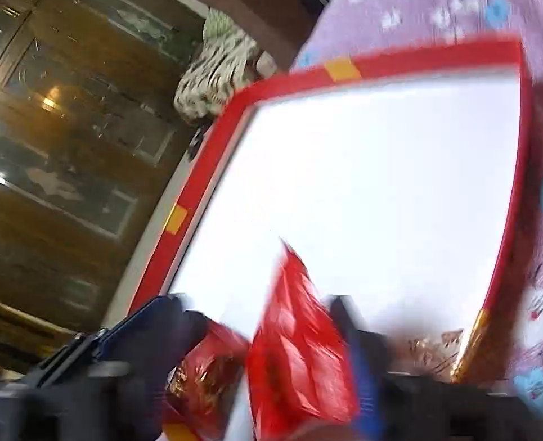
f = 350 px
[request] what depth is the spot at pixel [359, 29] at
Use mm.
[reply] 248 millimeters
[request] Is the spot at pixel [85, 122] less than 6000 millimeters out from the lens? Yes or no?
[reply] Yes
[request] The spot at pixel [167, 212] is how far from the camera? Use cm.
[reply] 272.8 centimeters
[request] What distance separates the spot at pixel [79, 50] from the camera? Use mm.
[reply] 2384 millimeters
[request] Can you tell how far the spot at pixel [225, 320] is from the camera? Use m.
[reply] 0.218 meters
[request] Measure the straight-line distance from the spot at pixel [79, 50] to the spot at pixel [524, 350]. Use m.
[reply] 3.241 meters
